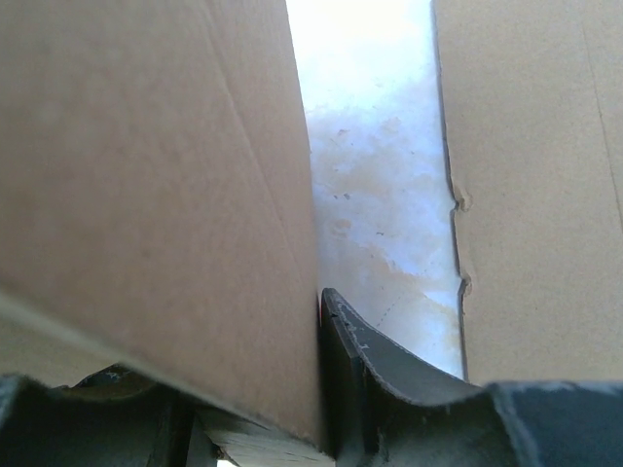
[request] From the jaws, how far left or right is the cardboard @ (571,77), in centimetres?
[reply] I'd say 12.3 cm right.
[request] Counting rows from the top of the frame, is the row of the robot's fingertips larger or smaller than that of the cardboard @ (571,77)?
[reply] The row number is larger for the robot's fingertips.
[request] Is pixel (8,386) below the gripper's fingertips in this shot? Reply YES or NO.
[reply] YES.
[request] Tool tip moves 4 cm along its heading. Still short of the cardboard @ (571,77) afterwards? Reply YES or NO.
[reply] YES.
